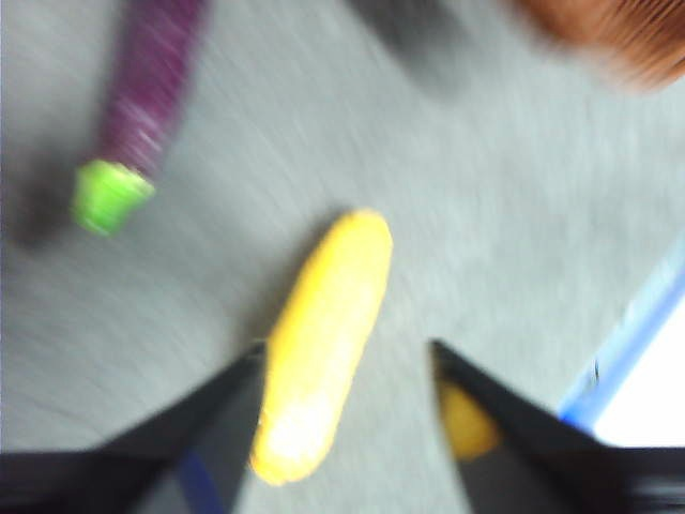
**Question:** Does the extended centerline of the gripper come within 5 centimetres of the eggplant seen at column 151, row 96? Return a boolean.
**Answer:** False

**Question:** How far does the hand need to go straight ahead to be even with the corn seen at column 322, row 343, in centimeters?
**Answer:** 7.1 centimetres

**Question:** how far do the fingers have to go forward to get to the blue strip seen at column 632, row 322
[centimeters]
**Answer:** 17.8 centimetres

**Question:** Quick one: lateral offset from the jaws to the corn seen at column 322, row 343, in centimeters?
**Answer:** Left 1.2 centimetres

**Question:** Forward gap along the approach axis between gripper tips and the eggplant seen at column 151, row 96, in centimeters?
**Answer:** 12.1 centimetres

